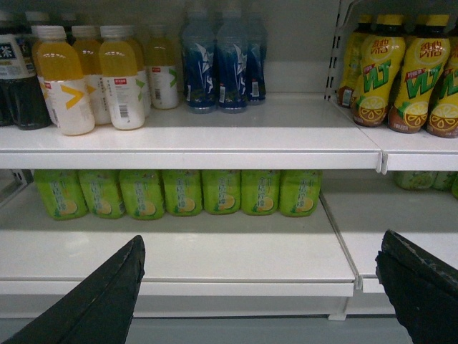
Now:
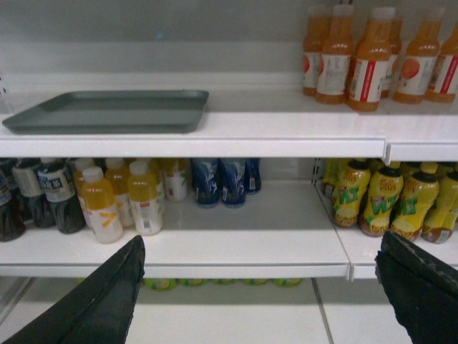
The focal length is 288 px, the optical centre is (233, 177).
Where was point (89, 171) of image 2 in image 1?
[47, 29]
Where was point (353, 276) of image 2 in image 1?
[387, 168]
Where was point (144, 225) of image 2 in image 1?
[120, 113]
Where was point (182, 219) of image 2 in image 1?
[170, 120]
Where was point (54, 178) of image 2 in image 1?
[2, 42]
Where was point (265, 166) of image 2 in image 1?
[271, 75]
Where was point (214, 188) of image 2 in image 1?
[209, 85]
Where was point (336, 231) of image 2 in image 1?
[360, 129]
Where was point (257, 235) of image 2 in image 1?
[262, 131]
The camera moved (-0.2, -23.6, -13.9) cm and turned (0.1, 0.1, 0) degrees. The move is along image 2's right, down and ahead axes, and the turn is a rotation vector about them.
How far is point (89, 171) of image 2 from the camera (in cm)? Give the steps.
Match in image 1: (47, 29)
Lens distortion: small
Corrected for the turn = (47, 29) rotated by (-0.1, -0.1, 0) degrees = (46, 29)
Parallax in y = 29 - 171 = -142 px
Pixels from centre = 29 - 177 = -148 px
Depth = (focal length * move down - pixels from centre * move ahead) / parallax = (288 * (-23.6) - (-148) * (-13.9)) / (-142) = (-6796.8 - 2057.2) / (-142) = -8854 / (-142) = 62.4 cm
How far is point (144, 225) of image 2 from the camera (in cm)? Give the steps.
Match in image 1: (120, 113)
Lens distortion: small
Corrected for the turn = (120, 113) rotated by (-0.1, -0.1, 0) degrees = (119, 113)
Parallax in y = 113 - 225 = -112 px
Pixels from centre = 113 - 177 = -64 px
Depth = (focal length * move down - pixels from centre * move ahead) / parallax = (288 * (-23.6) - (-64) * (-13.9)) / (-112) = (-6796.8 - 889.6) / (-112) = -7686.4 / (-112) = 68.6 cm
